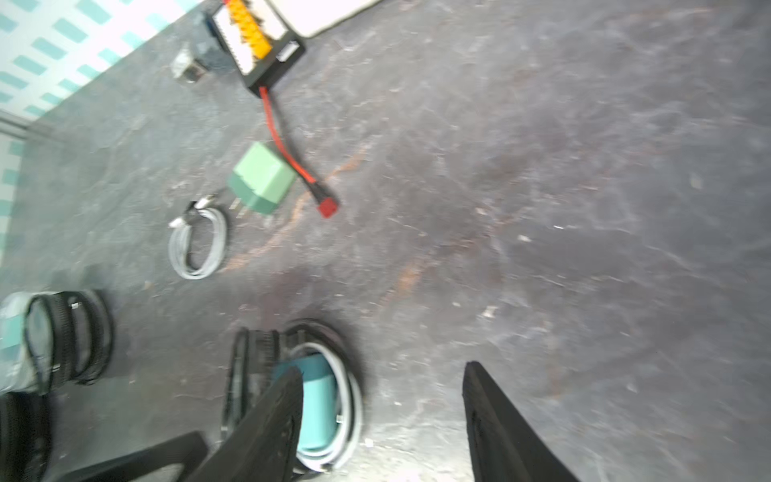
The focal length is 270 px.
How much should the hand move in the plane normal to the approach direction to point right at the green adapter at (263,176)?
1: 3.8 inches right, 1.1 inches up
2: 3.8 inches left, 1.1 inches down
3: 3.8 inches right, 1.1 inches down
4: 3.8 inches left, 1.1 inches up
4: 3.8 inches left, 1.1 inches up
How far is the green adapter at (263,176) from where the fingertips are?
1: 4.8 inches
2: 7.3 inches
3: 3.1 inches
2: 7.3 inches
